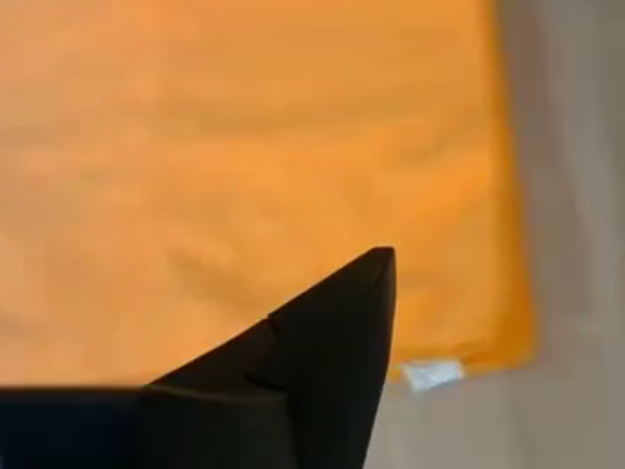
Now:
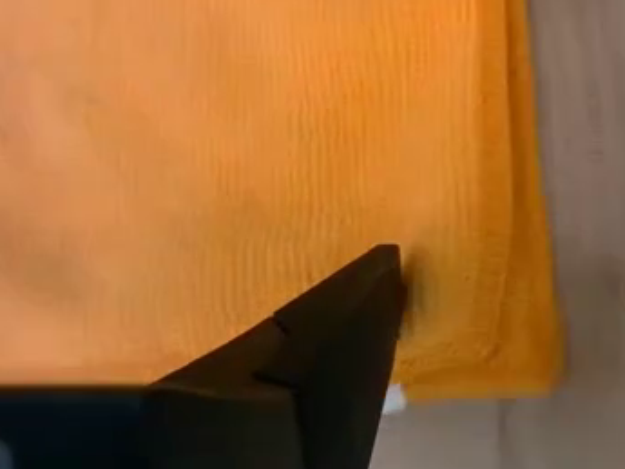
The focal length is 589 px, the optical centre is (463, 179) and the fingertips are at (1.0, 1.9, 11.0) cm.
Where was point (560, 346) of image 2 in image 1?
[537, 333]
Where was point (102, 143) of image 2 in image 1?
[290, 238]
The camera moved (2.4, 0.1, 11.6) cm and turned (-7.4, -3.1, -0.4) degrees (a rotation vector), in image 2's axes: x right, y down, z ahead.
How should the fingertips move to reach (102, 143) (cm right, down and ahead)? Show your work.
Same point in image 1: (290, 238)
Lens distortion: small
Without the rotation = (290, 238) rotated by (7.4, 3.1, 0.4) degrees = (325, 160)
Disparity in x = 325 - 102 = 223 px
Pixels from centre = 325 - 463 = -138 px
Depth = (focal length × move right - pixels from centre × move ahead) / disparity = (589 × 2.4 - (-138) × 11.6) / 223 = (1413.6 - (-1600.8)) / 223 = 3014.4 / 223 = 13.5 cm
Right of the camera = (x - centre x) × depth / focal length = (102 - 463) × 13.5 / 589 = -8.3 cm
Down from the camera = (y - centre y) × depth / focal length = (143 - 179) × 13.5 / 589 = -0.8 cm
From the fingertips = (right, down, depth) - fingertips = (-8.3, -0.8, 13.5) - (1.0, 1.9, 11.0) = (-9.3, -2.7, 2.5) cm
Between the fingers? no
